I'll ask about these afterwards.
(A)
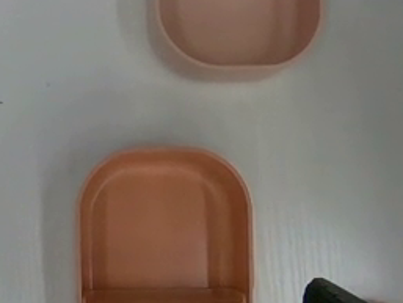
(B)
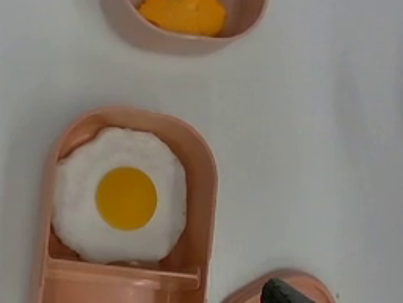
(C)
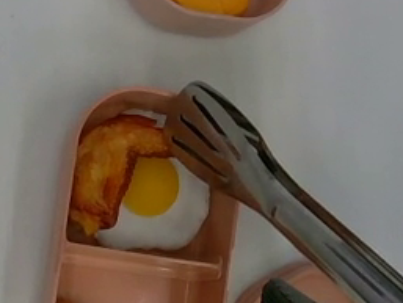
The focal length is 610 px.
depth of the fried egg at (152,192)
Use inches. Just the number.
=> 14.6
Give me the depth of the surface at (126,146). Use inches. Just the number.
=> 13.8
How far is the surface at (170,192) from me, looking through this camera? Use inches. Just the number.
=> 14.7
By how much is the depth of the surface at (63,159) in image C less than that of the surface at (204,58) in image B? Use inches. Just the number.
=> 2.7
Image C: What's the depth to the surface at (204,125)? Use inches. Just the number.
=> 13.1
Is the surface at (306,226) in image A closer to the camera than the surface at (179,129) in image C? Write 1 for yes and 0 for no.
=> 0
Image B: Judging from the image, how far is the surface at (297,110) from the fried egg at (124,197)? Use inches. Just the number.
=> 5.9
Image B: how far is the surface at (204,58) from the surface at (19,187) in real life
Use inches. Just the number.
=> 6.1
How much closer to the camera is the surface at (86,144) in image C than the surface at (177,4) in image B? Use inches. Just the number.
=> 2.3
